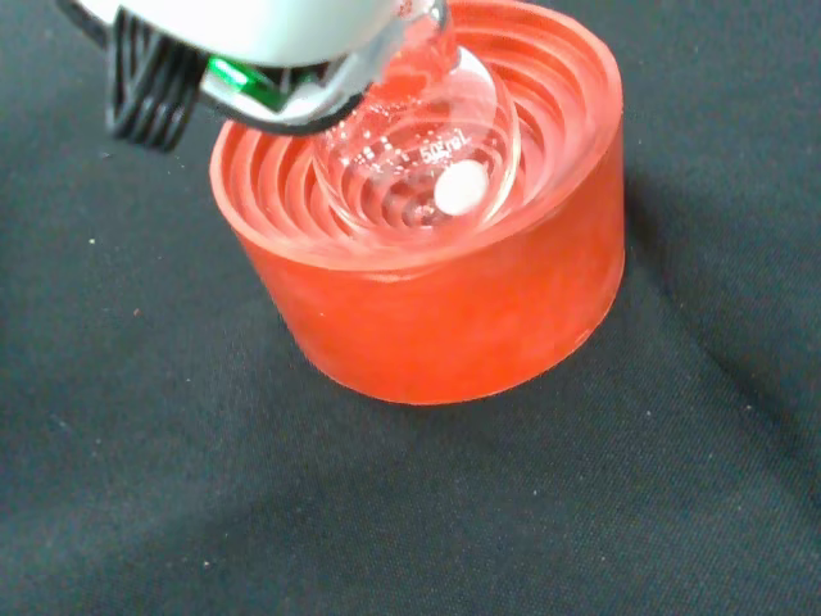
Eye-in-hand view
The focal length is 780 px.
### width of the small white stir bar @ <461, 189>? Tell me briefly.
I'd estimate 1.3 centimeters.

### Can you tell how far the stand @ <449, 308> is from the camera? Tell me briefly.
That's 15.9 centimeters.

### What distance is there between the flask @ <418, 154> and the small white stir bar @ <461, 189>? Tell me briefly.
About 1.2 centimeters apart.

